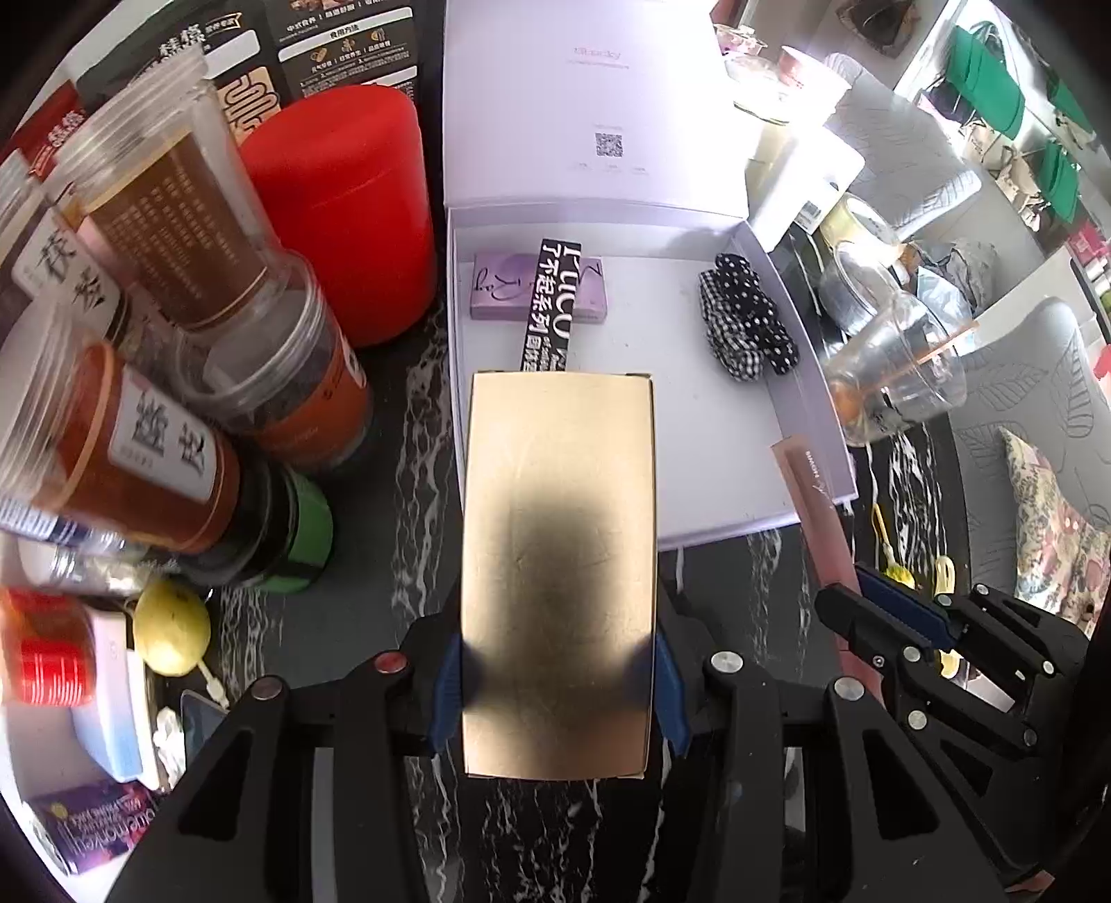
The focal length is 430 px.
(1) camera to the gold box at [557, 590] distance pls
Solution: ~3.6 inches.
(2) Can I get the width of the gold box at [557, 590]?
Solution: ~1.7 inches.
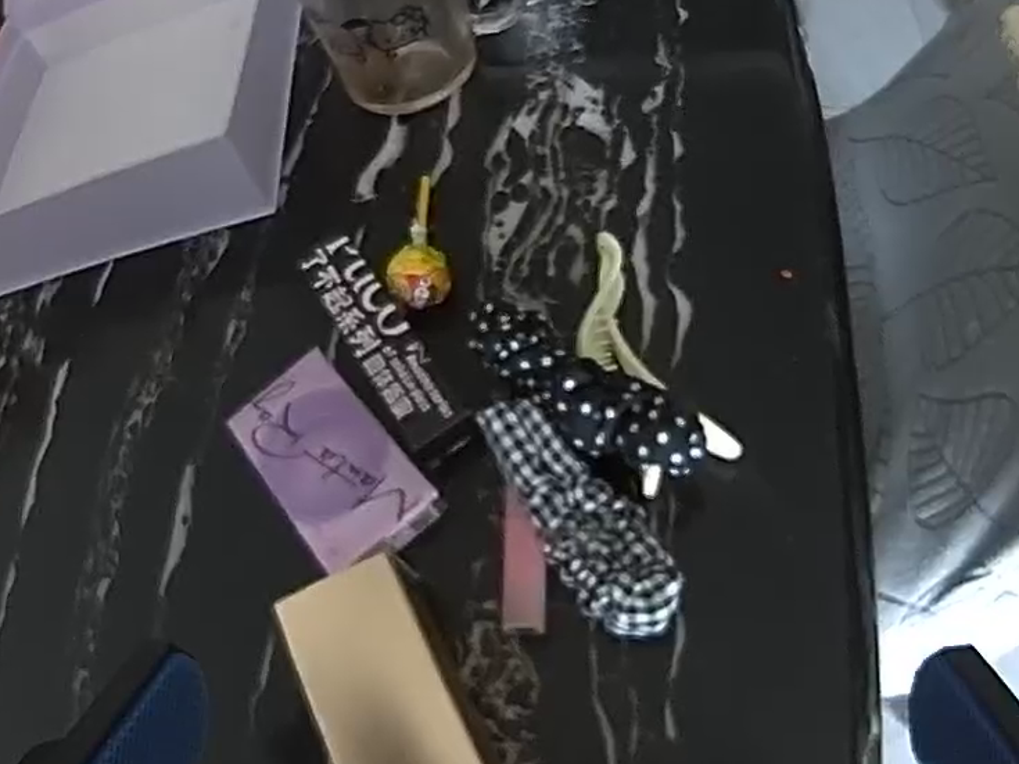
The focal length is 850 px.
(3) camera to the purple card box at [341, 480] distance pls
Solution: ~12.4 inches.
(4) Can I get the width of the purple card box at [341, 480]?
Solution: ~2.0 inches.
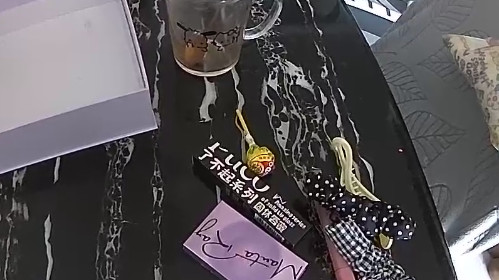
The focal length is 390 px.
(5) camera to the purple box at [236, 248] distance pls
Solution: ~11.9 inches.
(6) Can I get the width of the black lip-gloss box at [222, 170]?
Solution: ~1.3 inches.
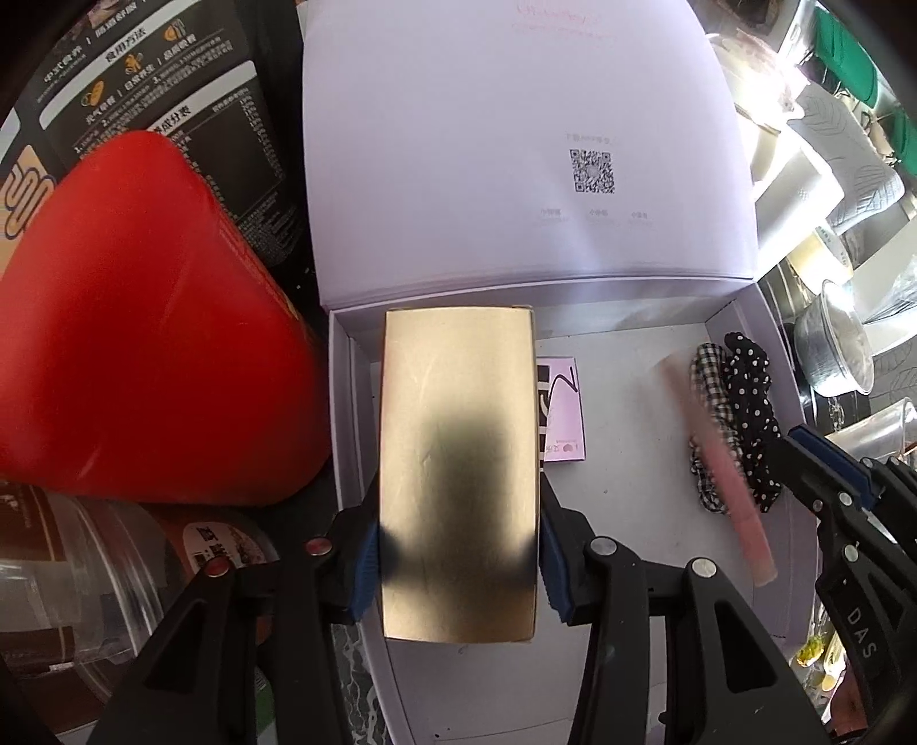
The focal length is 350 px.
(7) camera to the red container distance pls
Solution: ~2.2 inches.
